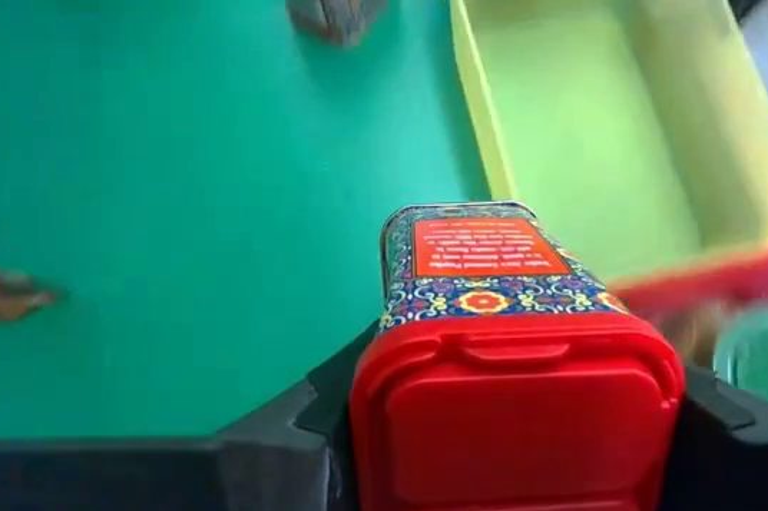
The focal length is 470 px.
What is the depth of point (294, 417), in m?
0.06
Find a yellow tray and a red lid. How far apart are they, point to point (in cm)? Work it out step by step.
Yellow tray: pixel (632, 140), depth ≈ 26.8 cm
Red lid: pixel (513, 408), depth ≈ 6.2 cm
Offset in the image plane ≈ 13.1 cm
Depth offset = 26.8 − 6.2 = 20.6 cm
Total distance = √(offset in the image plane² + depth offset²) = √(13.1² + 20.6²) = 24.4 cm
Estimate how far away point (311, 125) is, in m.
0.26
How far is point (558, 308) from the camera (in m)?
0.07
